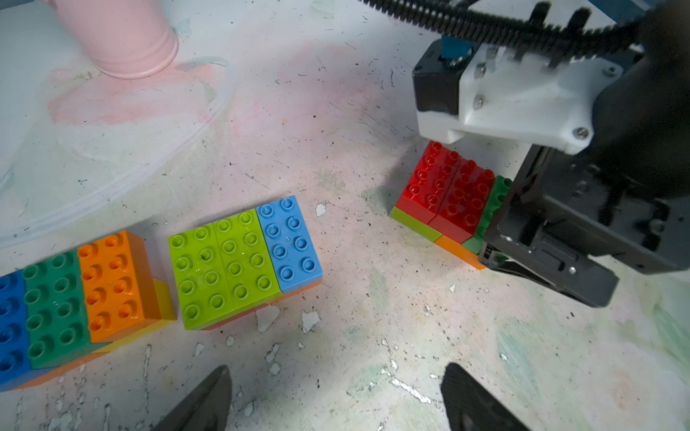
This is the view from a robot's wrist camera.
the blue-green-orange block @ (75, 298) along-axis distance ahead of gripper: 5.9 centimetres.
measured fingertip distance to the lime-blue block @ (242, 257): 10.7 centimetres.
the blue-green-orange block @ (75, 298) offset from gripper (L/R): 17.1 centimetres left.
